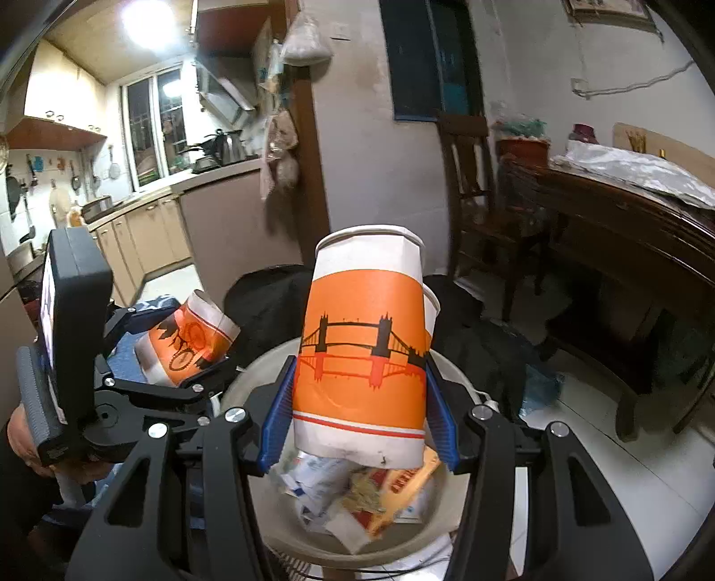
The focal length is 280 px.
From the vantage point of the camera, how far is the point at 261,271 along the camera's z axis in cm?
112.7

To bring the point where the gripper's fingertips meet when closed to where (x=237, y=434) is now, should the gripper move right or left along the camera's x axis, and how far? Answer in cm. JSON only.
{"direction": "left", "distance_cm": 3.8}

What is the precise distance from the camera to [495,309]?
1225 mm

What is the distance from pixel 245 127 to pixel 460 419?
7.431 ft

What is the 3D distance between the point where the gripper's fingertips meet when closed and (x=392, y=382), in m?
0.039

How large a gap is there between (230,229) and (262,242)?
0.549 ft

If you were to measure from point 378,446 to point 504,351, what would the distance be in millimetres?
789

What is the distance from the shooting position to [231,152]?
120.4cm

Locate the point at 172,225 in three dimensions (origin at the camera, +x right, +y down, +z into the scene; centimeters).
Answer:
(-177.2, -65.7, 207.0)

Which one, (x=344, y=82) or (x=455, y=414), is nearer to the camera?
(x=455, y=414)

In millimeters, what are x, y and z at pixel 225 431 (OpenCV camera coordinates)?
(-39, 40, 65)

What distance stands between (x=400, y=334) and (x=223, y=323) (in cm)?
13.9

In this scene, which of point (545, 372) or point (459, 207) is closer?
point (545, 372)

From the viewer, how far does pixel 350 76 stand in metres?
0.794

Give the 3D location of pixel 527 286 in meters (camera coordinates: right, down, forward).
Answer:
(0.927, -0.044, 1.316)

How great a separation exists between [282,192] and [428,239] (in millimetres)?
745

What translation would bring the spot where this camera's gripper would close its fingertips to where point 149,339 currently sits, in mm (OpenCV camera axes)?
(-174, 0, 42)

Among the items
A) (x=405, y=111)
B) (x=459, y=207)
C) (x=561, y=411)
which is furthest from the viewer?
(x=459, y=207)

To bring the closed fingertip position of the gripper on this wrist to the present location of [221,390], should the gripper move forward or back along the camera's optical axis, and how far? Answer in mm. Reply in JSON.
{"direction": "forward", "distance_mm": 36}

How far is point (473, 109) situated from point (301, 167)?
1.265 metres

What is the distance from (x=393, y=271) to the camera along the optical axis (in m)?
0.107

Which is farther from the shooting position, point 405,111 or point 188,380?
point 405,111

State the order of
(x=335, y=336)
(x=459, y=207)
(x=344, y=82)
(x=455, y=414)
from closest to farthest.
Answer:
(x=455, y=414) → (x=335, y=336) → (x=344, y=82) → (x=459, y=207)

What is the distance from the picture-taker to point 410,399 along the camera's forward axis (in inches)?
3.68

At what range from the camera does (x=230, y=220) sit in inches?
42.41

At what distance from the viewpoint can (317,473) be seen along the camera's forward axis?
0.276m

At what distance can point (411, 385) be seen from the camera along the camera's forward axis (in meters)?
0.095
